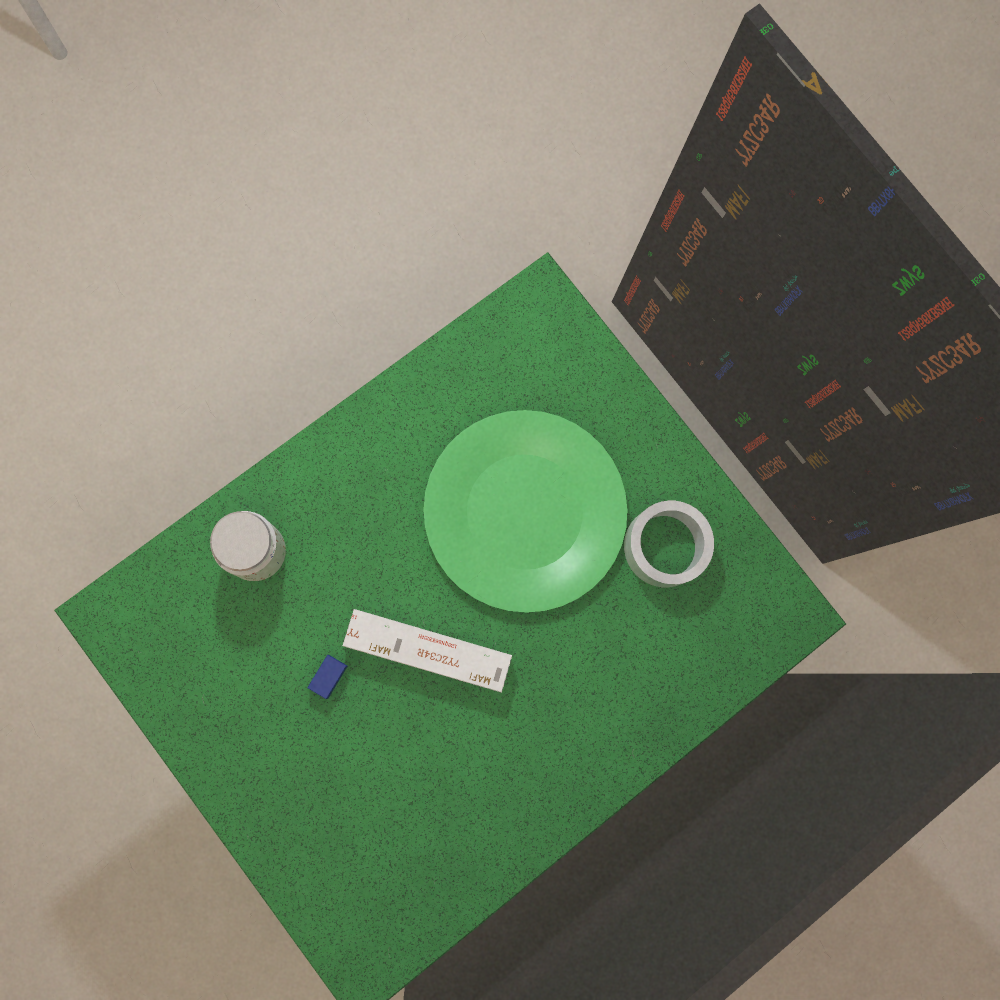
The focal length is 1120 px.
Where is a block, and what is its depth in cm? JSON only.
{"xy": [327, 677], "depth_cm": 129.5}
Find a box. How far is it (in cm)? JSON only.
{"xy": [427, 650], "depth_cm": 129.4}
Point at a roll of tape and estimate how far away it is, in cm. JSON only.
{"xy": [694, 526], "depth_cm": 134.3}
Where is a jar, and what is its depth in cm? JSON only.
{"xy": [247, 546], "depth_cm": 123.4}
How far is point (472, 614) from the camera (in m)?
1.34
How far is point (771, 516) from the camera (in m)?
2.02
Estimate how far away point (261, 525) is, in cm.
123.9
